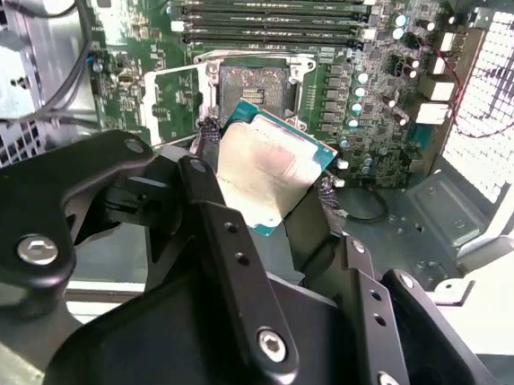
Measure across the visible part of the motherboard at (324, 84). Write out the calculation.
Actual span ~ 30.1 cm
Opposite edges: (91, 84), (454, 84)
Span in the image = 454 - 91 = 363 px
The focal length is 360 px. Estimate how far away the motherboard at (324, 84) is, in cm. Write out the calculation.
Depth = focal length * actual span / span in the image = 360 * 30.1 / 363 = 29.9 cm
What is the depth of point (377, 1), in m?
0.272
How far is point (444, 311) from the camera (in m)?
0.244
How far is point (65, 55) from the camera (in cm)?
31.3
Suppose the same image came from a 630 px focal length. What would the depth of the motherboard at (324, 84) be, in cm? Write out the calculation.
Depth = focal length * actual span / span in the image = 630 * 30.1 / 363 = 52.2 cm
